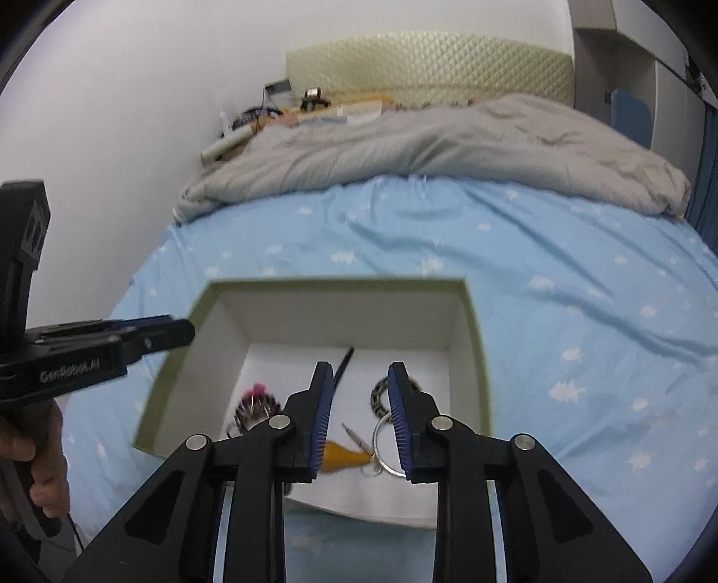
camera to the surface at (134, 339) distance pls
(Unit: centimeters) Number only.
10.2

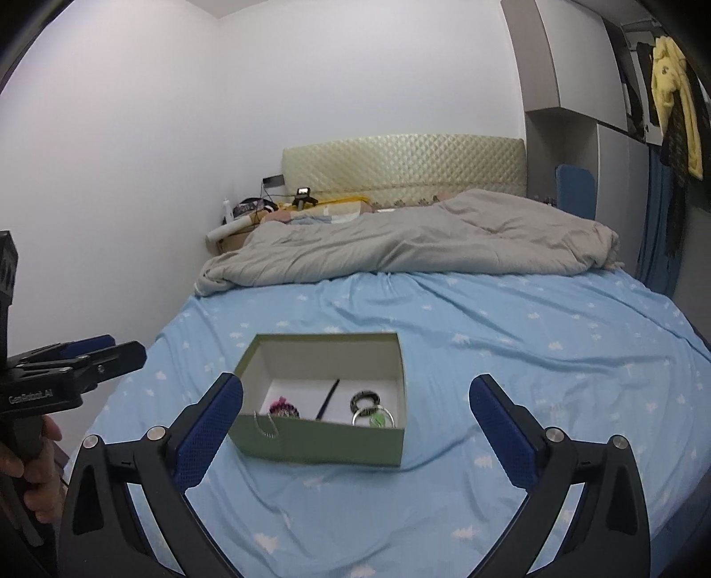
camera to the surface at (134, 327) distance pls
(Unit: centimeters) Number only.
94.2

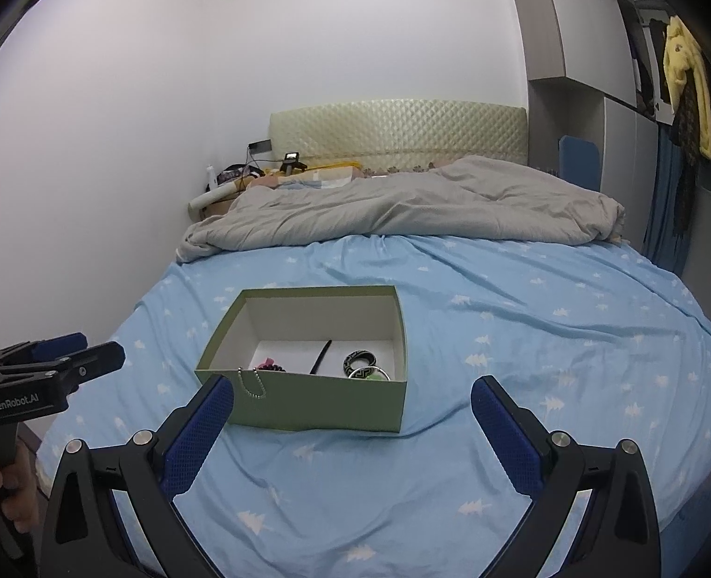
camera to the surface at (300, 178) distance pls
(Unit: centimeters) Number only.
148.2

